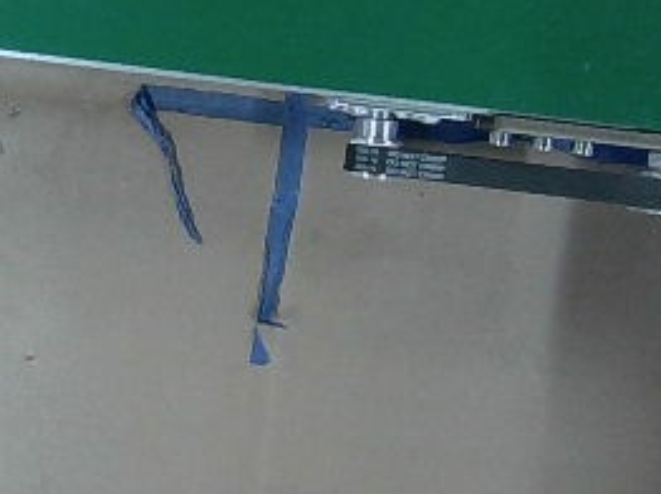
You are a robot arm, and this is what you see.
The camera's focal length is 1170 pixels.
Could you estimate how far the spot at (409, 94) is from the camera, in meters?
About 0.394 meters
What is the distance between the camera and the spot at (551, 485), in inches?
About 19.4 inches
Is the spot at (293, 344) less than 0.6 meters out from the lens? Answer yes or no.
Yes
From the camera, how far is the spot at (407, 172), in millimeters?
About 419 millimeters
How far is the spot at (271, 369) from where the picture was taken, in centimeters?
About 47.1 centimeters
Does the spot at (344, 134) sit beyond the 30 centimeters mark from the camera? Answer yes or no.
Yes
